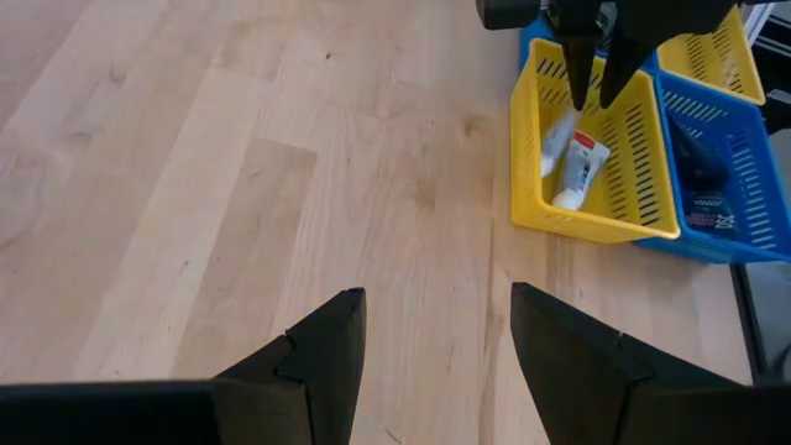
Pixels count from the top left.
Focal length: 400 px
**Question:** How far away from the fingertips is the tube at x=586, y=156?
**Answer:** 286 millimeters

